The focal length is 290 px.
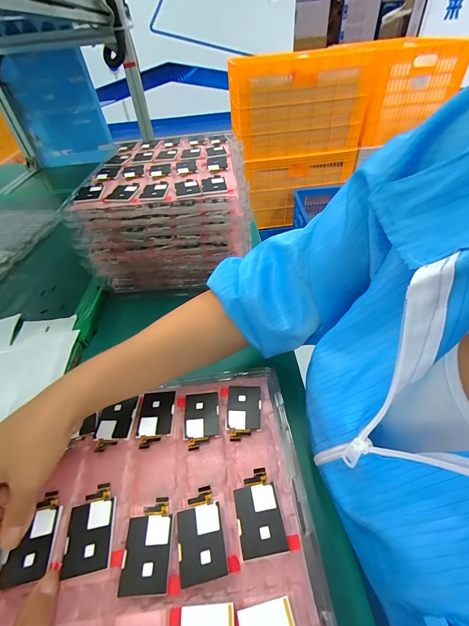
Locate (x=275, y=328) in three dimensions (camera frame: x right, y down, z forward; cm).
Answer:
(4.1, 1.6, 28.4)

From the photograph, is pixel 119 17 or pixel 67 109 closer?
pixel 119 17

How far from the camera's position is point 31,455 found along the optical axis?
211 millimetres

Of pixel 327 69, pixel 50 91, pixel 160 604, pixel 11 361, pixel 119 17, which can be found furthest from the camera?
pixel 327 69

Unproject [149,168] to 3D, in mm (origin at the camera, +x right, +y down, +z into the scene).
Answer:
(-143, -242, 477)

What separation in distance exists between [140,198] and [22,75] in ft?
2.729

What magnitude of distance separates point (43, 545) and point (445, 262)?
0.330 metres

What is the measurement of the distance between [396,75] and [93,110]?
1.210 metres

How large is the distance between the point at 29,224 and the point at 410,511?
2.466 feet

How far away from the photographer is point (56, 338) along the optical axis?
15.79 inches

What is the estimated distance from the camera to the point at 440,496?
0.162 m

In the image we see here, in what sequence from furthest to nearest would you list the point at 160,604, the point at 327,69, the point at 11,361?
the point at 327,69 → the point at 11,361 → the point at 160,604

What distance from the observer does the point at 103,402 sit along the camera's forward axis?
24.9 centimetres

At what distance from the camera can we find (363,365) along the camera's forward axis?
0.688 feet

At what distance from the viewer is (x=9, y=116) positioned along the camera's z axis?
0.877 metres

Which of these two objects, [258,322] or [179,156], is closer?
[258,322]

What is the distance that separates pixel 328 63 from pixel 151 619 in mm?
1617

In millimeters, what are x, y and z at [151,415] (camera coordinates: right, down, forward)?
(-85, 105, 292)

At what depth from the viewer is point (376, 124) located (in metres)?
1.303

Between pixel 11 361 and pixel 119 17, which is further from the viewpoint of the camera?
pixel 119 17

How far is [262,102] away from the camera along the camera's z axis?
3.996 ft

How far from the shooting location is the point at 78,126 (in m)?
0.983

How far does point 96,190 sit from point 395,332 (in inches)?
16.69
